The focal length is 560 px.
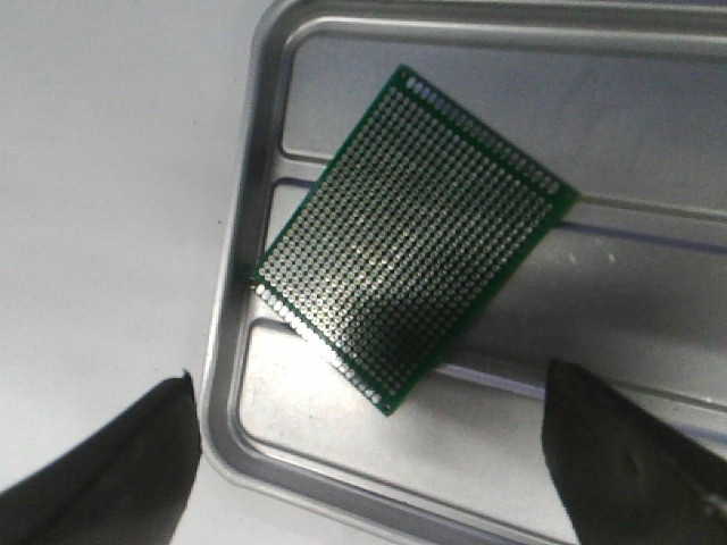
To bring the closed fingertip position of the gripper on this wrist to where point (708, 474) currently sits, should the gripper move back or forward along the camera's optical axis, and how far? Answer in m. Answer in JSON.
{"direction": "back", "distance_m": 0.043}

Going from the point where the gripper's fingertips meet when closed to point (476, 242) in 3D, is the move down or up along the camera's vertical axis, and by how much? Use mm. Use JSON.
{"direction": "up", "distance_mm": 37}

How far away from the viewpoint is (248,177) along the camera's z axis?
0.171 meters

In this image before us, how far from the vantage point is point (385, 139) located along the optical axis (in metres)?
0.161

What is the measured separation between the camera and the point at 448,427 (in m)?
0.157

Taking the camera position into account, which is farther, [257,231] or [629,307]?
[257,231]

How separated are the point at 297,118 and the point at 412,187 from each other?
42 mm

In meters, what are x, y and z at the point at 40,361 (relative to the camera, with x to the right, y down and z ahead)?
(-0.117, 0.038, 0.207)

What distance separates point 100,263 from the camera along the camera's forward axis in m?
0.198

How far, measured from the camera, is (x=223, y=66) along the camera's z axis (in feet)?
0.596

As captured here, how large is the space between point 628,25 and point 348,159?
0.079 m

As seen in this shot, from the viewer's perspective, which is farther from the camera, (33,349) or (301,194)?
(33,349)

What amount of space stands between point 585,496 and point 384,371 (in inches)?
2.81

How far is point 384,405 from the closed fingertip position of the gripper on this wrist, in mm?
46

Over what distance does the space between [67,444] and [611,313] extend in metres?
0.187

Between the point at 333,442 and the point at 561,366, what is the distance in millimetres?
80

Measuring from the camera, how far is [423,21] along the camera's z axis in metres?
0.156

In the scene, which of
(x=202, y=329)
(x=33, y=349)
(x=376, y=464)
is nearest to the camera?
(x=376, y=464)

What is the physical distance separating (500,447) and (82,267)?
153 millimetres

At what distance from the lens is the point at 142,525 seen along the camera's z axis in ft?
0.296

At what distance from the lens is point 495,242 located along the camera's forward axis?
15.1 centimetres

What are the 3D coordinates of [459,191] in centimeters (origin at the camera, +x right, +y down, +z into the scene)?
(2.7, -1.9, 15.4)

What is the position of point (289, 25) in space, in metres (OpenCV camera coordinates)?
(-0.021, -0.069, 0.166)

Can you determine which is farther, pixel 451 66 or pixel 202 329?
pixel 202 329

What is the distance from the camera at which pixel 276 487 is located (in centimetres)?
17.1

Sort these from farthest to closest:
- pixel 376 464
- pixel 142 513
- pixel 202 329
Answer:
1. pixel 202 329
2. pixel 376 464
3. pixel 142 513

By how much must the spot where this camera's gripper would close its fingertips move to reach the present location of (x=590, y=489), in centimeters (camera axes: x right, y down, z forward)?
(3.6, 0.8, -2.0)
